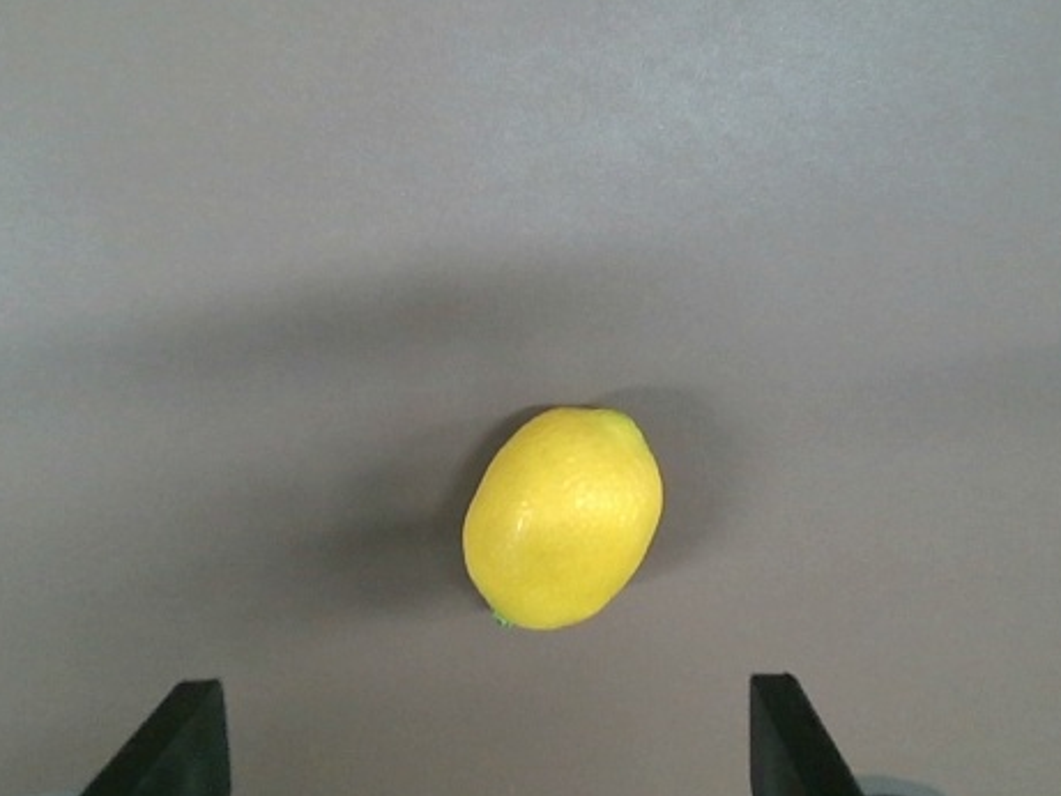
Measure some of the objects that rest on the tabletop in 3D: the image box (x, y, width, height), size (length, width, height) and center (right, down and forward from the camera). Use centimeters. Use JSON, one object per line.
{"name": "yellow lemon", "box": [463, 407, 200, 223], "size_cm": [7.9, 5.9, 5.3], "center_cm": [1.0, 3.9, 32.6]}

